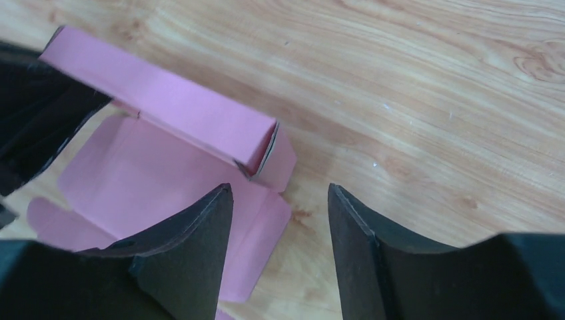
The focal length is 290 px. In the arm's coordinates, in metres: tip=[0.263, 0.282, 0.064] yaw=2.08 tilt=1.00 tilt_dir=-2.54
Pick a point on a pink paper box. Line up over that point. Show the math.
Pink paper box: at (136, 190)
Spot straight below the gripper: (280, 192)
Gap right in the picture: about -0.111 m
Gap up in the picture: about 0.001 m
Picture right, in the arm's axes = (cos(yaw), sin(yaw)) = (cos(2.08), sin(2.08)) = (-0.487, 0.873)
Picture up, in the arm's axes = (-sin(yaw), cos(yaw)) = (-0.873, -0.487)
Move = gap right * picture right + gap up * picture up = -0.111 * (-0.487, 0.873) + 0.001 * (-0.873, -0.487) = (0.053, -0.097) m
Target = tip + move = (0.263, 0.282) + (0.053, -0.097) = (0.316, 0.185) m
Distance to move = sqrt(0.053^2 + (-0.097)^2) = 0.111 m
Already lined up (within 0.02 m)? 0.111 >= 0.02, so no
